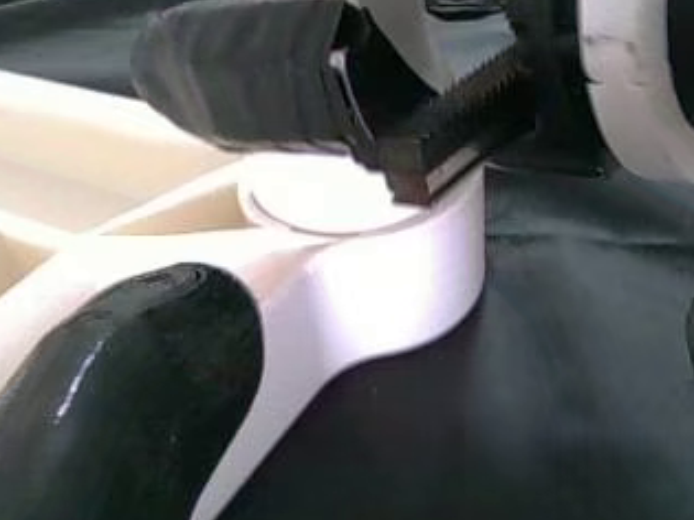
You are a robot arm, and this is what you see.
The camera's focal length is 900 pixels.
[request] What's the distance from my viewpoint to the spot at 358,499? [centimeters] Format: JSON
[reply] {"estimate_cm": 18.4}
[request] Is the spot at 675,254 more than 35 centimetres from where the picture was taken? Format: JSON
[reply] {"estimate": false}
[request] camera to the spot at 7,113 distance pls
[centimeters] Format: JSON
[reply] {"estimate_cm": 27.0}
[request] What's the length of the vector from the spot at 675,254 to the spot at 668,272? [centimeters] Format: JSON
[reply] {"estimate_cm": 0.8}
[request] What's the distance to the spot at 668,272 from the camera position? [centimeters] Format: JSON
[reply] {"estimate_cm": 22.3}
